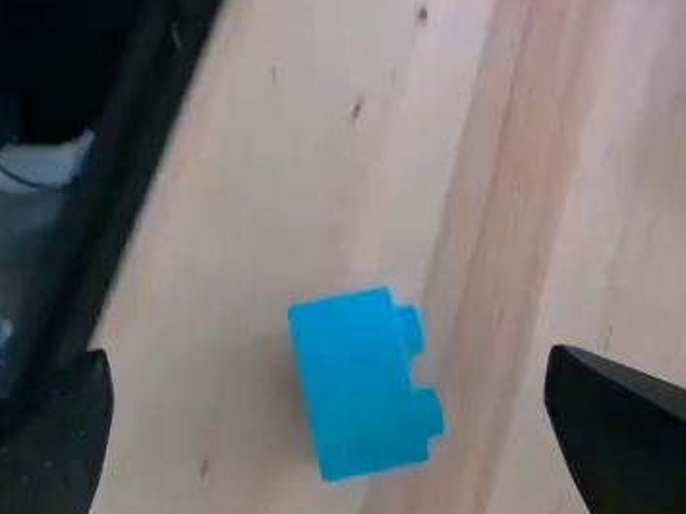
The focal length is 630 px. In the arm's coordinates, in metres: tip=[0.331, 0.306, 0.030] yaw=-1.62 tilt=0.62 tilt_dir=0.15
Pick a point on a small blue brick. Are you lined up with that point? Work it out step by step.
Small blue brick: pixel (358, 339)
Where the gripper would land if lowered vertically: (348, 387)
Error right in the picture ≈ 0.002 m
Error up in the picture ≈ 0.008 m
Picture right, in the arm's axes = (cos(yaw), sin(yaw)) = (cos(-1.62), sin(-1.62)) = (-0.049, -0.999)
Picture up, in the arm's axes = (-sin(yaw), cos(yaw)) = (0.999, -0.049)
Move = error right × picture right + error up × picture up = 0.002 × (-0.049, -0.999) + 0.008 × (0.999, -0.049) = (0.008, -0.002) m
Goal = tip + move = (0.331, 0.306) + (0.008, -0.002) = (0.339, 0.304) m
Distance to move = √(0.008² + (-0.002)²) = 0.008 m
Lined up (within 0.02 m)? 0.008 < 0.02, so yes
